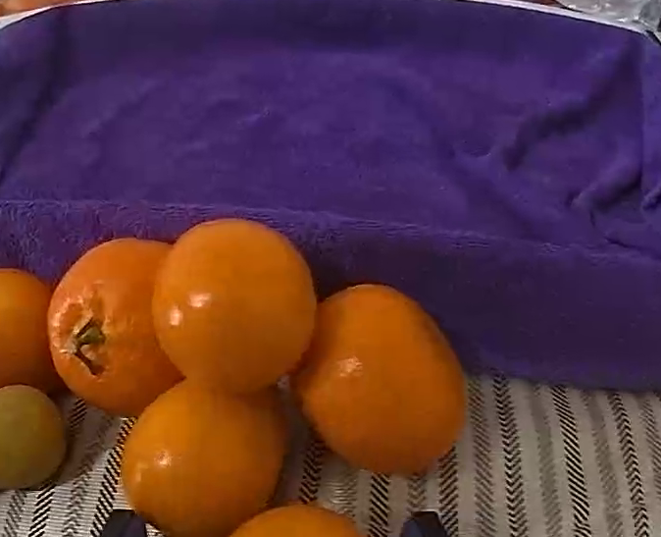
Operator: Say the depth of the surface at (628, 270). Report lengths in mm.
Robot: The surface at (628, 270) lies at roughly 130mm from the camera.
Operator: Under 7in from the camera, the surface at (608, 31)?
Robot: nope
